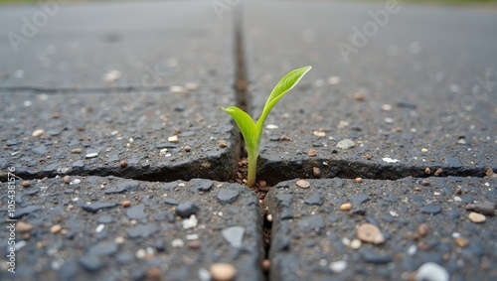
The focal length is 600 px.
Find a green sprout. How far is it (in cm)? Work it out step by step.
Position in the image: (257, 127)
Edge pixels: (247, 185), (294, 70)
Size in the image = sqrt((294 - 247)^2 + (185 - 70)^2) = 124 px
Real size: about 6.0 cm
Depth = focal length * real size / size in the image = 600 * 6.0 / 124 = 29.0 cm
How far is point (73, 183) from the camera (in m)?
0.28
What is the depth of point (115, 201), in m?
0.27
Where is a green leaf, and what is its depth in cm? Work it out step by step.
Position in the image: (281, 92)
Edge pixels: (256, 126), (309, 66)
Size in the image = sqrt((309 - 256)^2 + (126 - 66)^2) = 80 px
Real size: about 3.8 cm
Depth = focal length * real size / size in the image = 600 * 3.8 / 80 = 28.5 cm
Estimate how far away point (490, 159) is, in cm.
31.1
